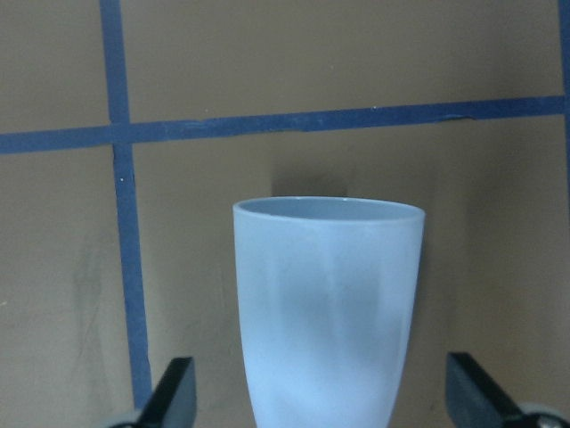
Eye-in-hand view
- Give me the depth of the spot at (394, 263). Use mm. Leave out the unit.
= 167
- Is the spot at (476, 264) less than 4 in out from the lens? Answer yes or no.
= No.
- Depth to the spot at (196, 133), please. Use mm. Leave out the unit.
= 211
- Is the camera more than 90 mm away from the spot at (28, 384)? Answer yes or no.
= Yes.
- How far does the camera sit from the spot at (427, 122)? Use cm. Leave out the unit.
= 21.7
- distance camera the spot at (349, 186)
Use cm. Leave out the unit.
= 21.6
